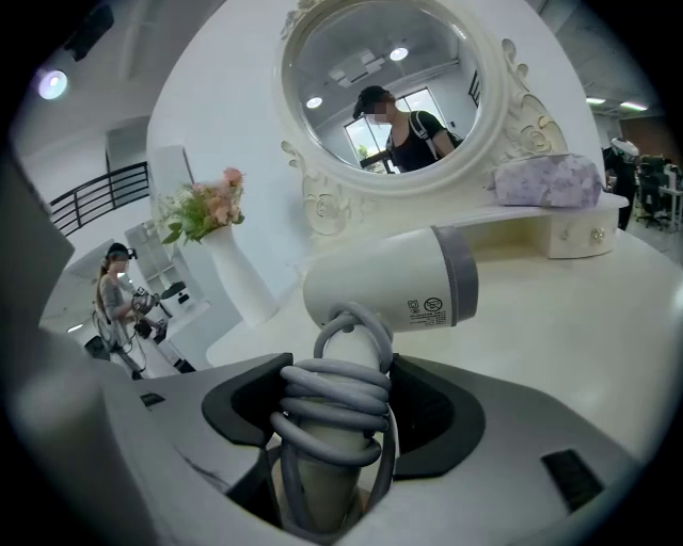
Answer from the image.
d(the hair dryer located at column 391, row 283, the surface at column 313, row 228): 424 mm
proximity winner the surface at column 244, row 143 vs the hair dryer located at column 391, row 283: the hair dryer located at column 391, row 283
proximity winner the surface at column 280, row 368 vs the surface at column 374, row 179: the surface at column 280, row 368
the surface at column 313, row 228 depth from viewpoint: 481 mm
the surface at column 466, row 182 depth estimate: 244 mm
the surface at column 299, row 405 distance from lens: 67 mm
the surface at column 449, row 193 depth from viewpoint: 271 mm
